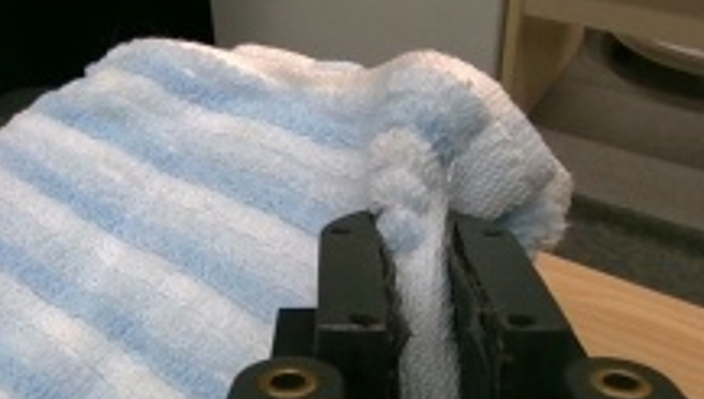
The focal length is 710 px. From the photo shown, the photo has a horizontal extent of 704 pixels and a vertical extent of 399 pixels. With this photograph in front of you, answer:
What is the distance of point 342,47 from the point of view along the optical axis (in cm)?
159.9

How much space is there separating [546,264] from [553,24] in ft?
4.211

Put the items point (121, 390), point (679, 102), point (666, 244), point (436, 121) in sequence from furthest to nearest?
point (679, 102), point (666, 244), point (436, 121), point (121, 390)

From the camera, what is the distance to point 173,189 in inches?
5.63

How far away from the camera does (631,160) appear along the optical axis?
1510 millimetres

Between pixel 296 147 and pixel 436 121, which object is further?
pixel 296 147

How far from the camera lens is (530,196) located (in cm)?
12.5

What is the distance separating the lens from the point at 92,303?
118 millimetres

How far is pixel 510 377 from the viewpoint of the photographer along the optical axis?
0.075m

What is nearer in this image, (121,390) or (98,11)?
(121,390)

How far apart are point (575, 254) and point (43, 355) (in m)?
1.323

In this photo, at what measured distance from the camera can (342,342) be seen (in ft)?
0.251

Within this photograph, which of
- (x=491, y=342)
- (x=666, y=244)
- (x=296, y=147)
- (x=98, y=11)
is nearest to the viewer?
(x=491, y=342)

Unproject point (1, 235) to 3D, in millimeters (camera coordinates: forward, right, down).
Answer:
(133, -67, 7)

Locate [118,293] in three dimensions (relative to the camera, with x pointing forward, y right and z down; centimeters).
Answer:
(12.0, -4.0, 1.6)

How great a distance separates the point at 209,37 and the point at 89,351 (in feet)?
4.603

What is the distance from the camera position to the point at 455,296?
0.303 feet

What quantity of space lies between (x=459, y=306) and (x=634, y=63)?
75.99 inches

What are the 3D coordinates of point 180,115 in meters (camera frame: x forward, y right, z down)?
(0.163, -0.040, -0.019)

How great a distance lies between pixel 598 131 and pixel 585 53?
1.253ft

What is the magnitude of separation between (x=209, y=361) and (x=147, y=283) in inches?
0.93

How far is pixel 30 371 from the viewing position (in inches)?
4.20

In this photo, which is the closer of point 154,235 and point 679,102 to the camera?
point 154,235
